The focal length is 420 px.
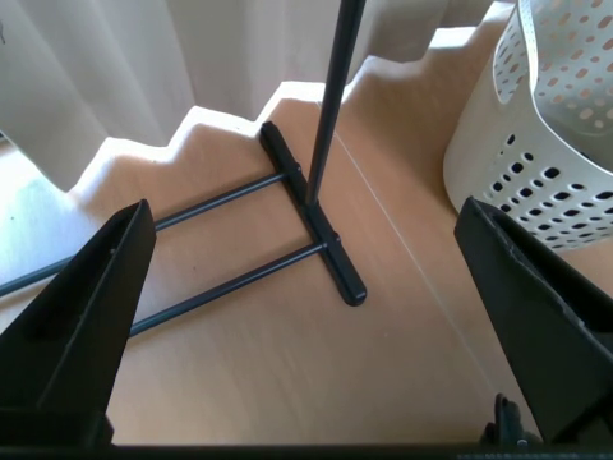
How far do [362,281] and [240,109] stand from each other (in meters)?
0.420

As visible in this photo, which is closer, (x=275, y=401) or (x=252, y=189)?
(x=275, y=401)

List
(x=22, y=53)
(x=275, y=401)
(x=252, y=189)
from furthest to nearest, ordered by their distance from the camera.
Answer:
(x=252, y=189) → (x=275, y=401) → (x=22, y=53)

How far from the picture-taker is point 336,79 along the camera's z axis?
0.477 meters

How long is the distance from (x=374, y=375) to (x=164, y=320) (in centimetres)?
37.7

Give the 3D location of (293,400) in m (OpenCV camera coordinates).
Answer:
(-0.024, 0.285, 0.691)

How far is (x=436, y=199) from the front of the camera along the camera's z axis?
2.837 ft

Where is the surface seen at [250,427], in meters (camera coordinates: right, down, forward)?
(-0.092, 0.322, 0.669)

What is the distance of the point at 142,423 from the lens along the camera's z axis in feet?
2.152

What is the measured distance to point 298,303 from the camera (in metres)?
0.756

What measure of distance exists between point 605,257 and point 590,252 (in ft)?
0.098

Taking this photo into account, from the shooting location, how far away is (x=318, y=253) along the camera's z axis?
79.5 centimetres

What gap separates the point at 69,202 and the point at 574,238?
90.8cm

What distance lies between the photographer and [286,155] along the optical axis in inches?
33.13

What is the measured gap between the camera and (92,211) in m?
0.785

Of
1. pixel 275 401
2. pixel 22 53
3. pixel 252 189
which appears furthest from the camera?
pixel 252 189

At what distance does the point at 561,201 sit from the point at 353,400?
1.447 ft

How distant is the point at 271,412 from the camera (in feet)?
2.234

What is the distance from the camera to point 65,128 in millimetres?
683

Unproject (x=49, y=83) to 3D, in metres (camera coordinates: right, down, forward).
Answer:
(-0.399, -0.227, 0.613)

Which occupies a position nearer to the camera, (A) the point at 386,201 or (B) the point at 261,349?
(B) the point at 261,349

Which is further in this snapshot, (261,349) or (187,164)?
(187,164)

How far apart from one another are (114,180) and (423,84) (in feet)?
2.348
